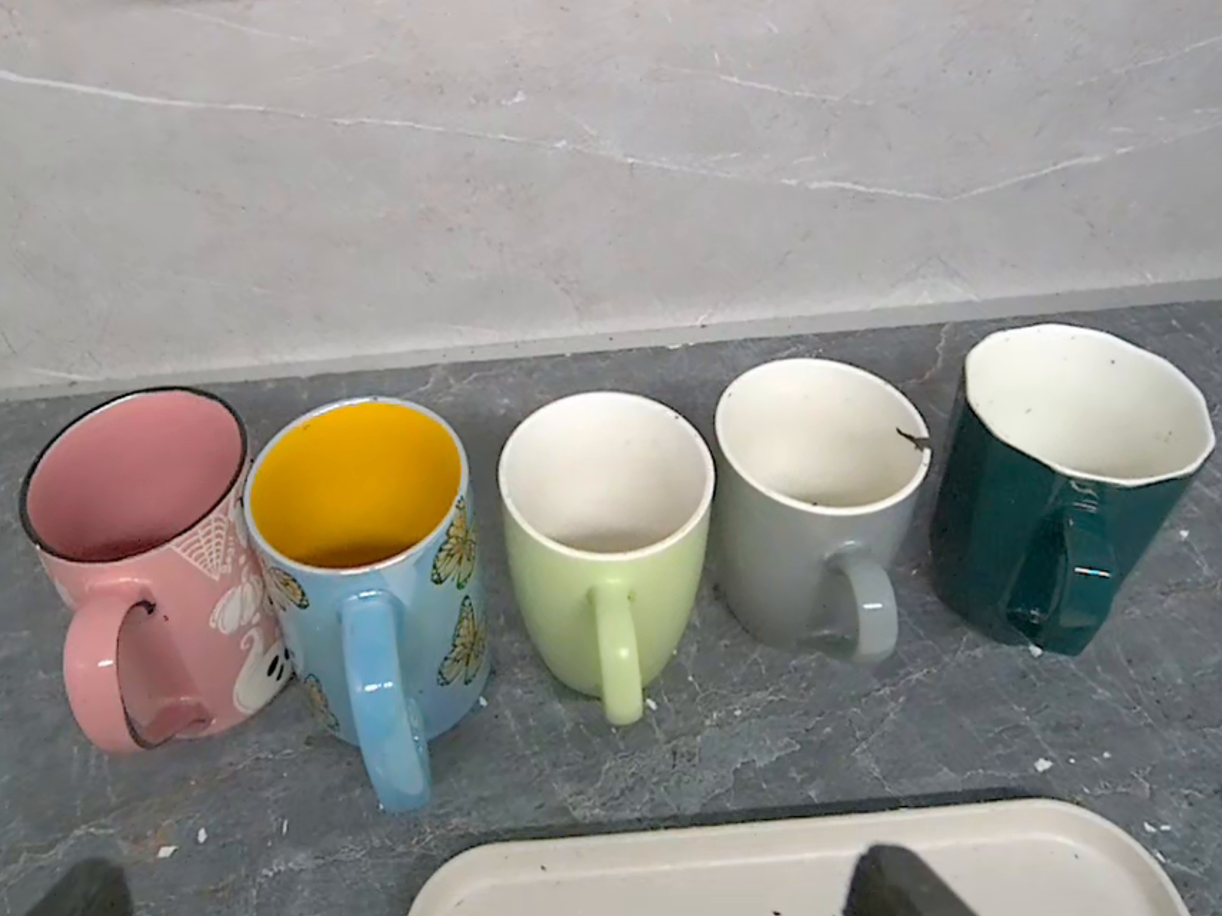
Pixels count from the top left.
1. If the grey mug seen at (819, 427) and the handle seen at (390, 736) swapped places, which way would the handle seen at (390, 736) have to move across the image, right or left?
right
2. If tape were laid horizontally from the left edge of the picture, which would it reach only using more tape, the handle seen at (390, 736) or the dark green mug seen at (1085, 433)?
the dark green mug
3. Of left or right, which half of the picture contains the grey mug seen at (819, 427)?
right
